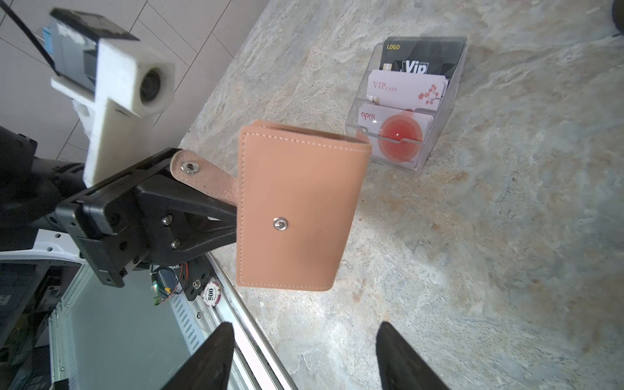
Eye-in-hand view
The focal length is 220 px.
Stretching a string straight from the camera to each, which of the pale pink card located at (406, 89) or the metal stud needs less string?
the metal stud
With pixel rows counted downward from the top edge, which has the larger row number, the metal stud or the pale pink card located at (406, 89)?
the metal stud
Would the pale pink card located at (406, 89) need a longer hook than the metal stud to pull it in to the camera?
yes
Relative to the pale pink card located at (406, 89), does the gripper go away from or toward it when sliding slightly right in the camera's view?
toward
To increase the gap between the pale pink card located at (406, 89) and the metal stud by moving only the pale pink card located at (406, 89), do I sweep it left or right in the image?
right
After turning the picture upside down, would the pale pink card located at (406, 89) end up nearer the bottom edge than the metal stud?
yes
